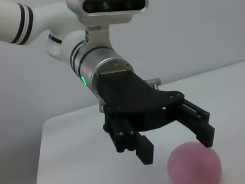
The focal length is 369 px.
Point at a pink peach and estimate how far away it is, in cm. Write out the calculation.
Position in the image: (195, 168)
Opposite edges: (170, 179), (218, 155)
Size in pixels = √((218 − 170)² + (179 − 155)²) = 54 px
Physical size ≈ 6.8 cm
Depth = focal length × physical size ÷ size in pixels = 369 × 6.8 ÷ 54 = 46.5 cm
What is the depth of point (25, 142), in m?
0.878
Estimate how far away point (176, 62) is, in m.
0.924
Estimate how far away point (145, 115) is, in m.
0.375
